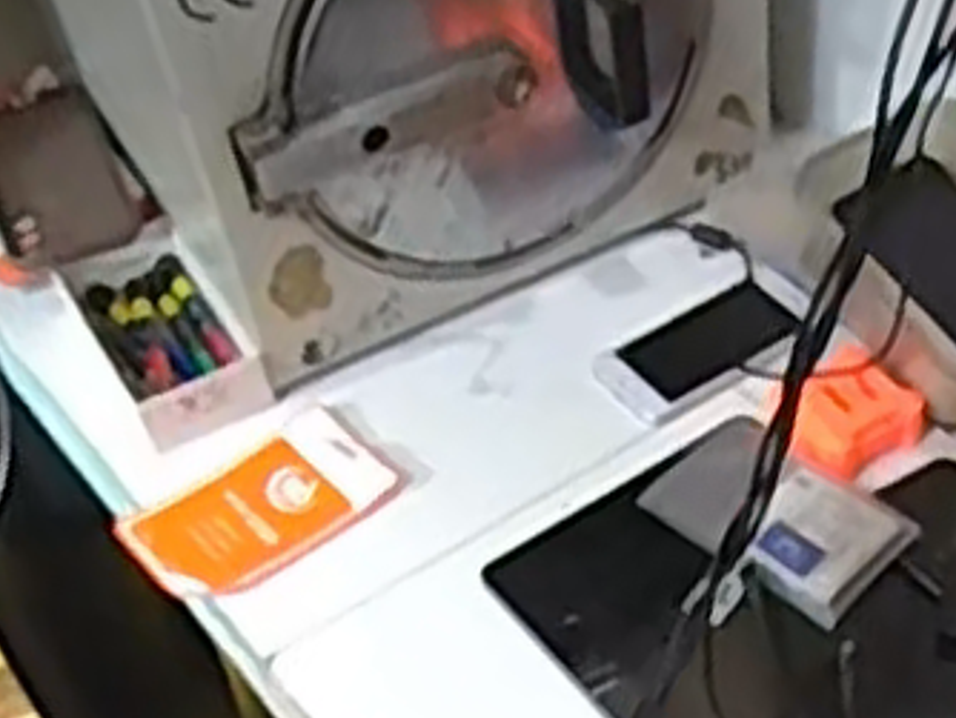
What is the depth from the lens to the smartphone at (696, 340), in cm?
104.7
